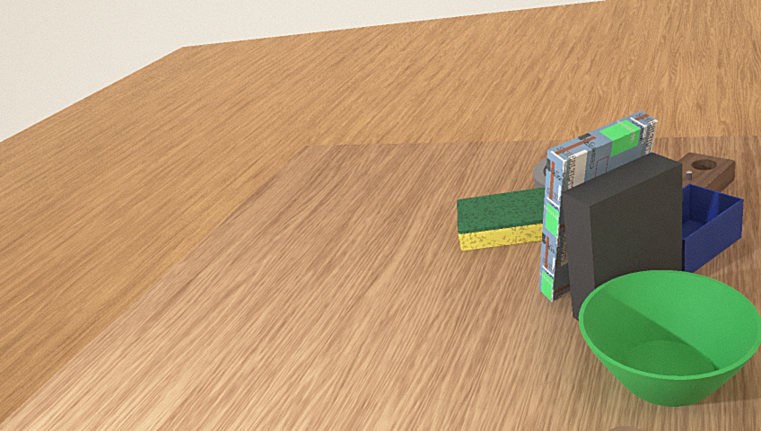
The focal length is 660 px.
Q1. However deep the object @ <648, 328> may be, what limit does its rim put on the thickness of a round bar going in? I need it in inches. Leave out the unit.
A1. 4.6

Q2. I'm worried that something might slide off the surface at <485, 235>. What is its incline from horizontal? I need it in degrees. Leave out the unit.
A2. 88

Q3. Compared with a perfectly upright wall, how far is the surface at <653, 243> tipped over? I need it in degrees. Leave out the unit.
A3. 0

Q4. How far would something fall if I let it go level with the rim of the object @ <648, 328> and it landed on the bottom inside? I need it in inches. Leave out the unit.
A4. 1.9

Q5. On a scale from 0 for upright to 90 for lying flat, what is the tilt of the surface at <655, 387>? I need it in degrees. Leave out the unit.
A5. 26

